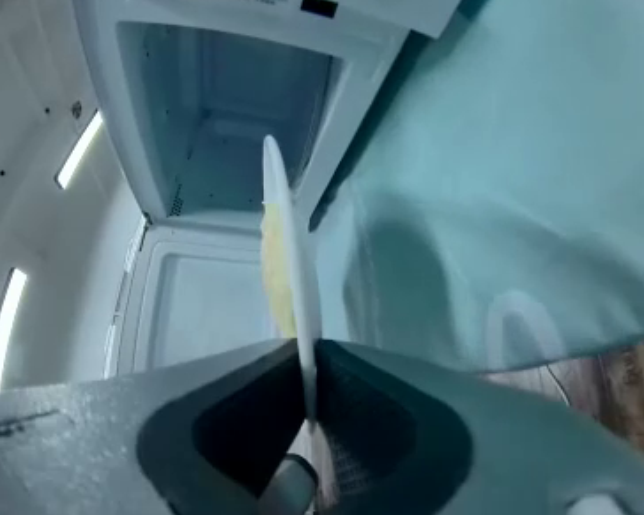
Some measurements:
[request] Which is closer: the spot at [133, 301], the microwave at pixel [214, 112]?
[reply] The spot at [133, 301]
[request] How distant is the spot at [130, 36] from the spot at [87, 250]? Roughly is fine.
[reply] 400 cm
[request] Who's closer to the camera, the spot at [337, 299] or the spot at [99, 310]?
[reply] The spot at [337, 299]
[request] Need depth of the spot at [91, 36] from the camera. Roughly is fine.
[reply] 10 cm
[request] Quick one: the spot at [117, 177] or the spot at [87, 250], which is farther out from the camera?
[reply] The spot at [117, 177]
